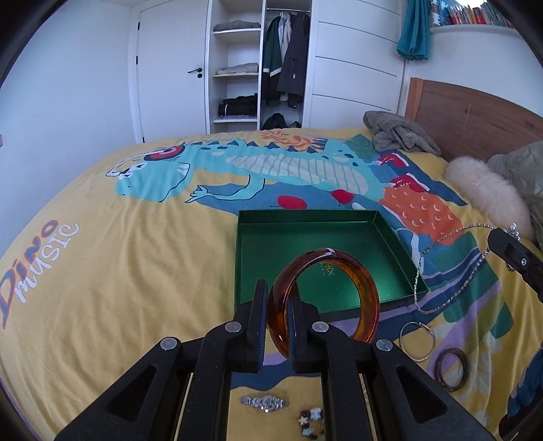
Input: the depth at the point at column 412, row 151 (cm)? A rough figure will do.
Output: 66 centimetres.
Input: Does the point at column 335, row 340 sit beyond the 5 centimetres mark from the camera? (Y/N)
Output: Y.
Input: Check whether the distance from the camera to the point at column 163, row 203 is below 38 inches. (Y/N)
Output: Y.
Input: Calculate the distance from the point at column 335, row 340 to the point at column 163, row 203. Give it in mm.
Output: 500 millimetres.
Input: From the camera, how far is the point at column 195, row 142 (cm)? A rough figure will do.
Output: 87 centimetres.
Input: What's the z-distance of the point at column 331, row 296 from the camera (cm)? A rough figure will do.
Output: 30 centimetres.
